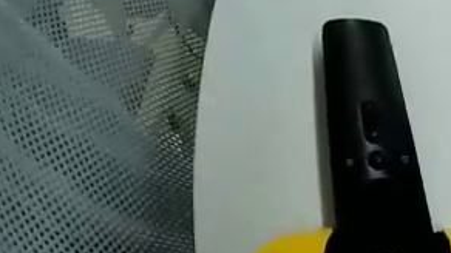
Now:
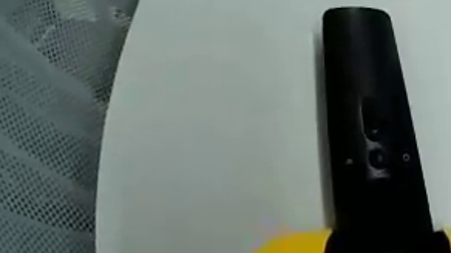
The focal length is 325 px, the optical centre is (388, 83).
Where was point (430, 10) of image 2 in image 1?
out of view
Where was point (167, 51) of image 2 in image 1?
[268, 70]
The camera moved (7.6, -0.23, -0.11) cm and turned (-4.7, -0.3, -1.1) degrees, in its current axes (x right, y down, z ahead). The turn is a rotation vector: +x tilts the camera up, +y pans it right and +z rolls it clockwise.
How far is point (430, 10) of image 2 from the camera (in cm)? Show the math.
Same point in image 1: out of view, so can't triangulate
Estimated depth ≈ 18.5 cm
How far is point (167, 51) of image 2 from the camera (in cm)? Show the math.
Same point in image 1: (268, 70)
Lens distortion: too large to triangulate
Estimated depth ≈ 17.3 cm
